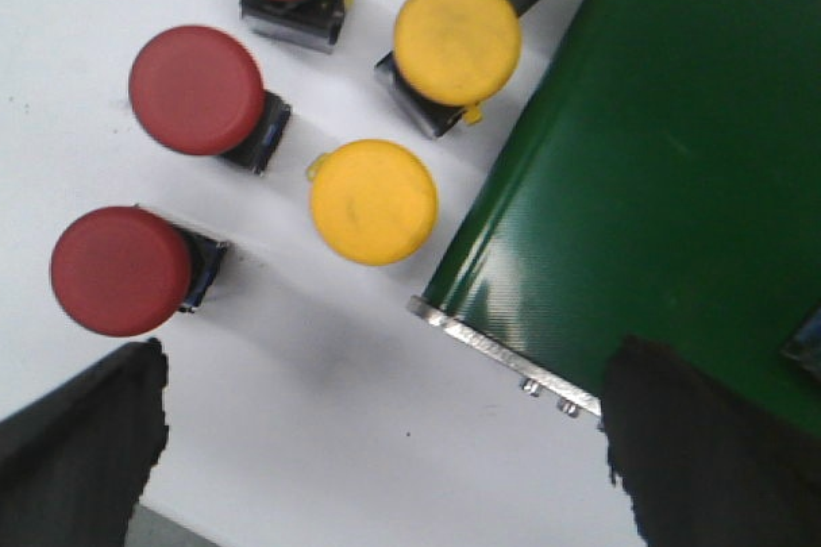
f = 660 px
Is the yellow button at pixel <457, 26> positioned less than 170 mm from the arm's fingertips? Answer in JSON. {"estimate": true}
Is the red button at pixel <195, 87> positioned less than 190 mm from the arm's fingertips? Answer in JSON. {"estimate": true}
